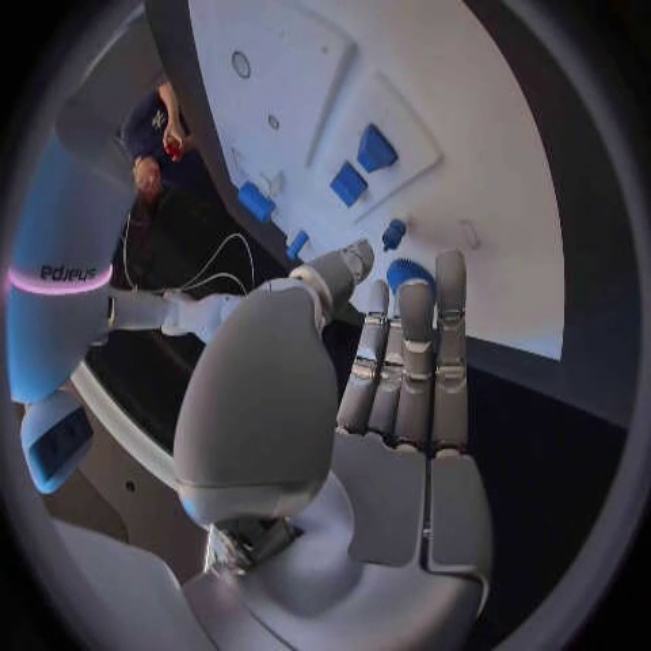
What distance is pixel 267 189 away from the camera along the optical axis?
0.203 m

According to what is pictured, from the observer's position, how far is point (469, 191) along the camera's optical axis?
0.077 meters

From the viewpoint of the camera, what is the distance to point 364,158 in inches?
3.31

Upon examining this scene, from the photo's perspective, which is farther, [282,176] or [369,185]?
[282,176]

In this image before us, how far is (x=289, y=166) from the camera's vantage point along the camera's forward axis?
0.166 metres

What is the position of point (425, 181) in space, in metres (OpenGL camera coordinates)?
(0.062, 0.074, -0.094)

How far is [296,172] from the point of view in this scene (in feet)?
0.558

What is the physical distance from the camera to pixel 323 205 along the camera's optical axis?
0.190 m

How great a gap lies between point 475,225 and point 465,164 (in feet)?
0.113

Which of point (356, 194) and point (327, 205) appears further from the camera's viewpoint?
point (327, 205)

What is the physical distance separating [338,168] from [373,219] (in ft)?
0.163

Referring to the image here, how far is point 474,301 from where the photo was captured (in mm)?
134

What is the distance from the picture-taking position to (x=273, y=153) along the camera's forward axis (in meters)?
0.159

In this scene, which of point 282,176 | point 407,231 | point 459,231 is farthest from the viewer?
point 282,176

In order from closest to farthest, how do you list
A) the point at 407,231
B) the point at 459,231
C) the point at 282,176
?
the point at 459,231 < the point at 407,231 < the point at 282,176

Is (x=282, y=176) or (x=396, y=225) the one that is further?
(x=282, y=176)

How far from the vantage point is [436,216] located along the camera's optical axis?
107 millimetres

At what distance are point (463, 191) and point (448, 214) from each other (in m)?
0.020

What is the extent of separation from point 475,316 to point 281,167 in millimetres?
241

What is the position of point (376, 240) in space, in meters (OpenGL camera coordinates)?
(0.051, 0.070, -0.179)

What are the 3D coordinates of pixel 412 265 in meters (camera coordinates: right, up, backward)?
(0.081, 0.046, -0.159)

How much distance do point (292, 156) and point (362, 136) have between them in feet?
0.298

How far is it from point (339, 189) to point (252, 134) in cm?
12.7
